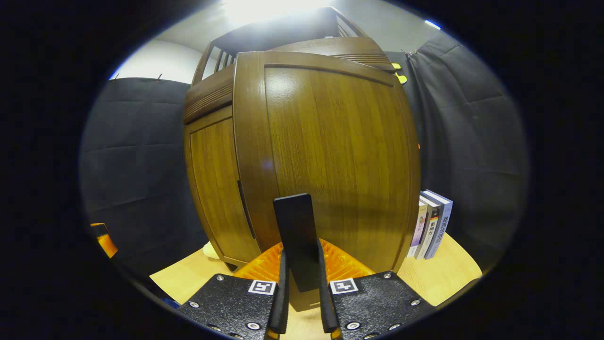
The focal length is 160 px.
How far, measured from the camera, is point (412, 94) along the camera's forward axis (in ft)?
2.29

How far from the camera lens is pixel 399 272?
1.050 feet

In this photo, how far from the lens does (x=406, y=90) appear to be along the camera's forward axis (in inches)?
28.49

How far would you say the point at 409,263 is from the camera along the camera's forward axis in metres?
0.34

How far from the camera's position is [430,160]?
67.4cm
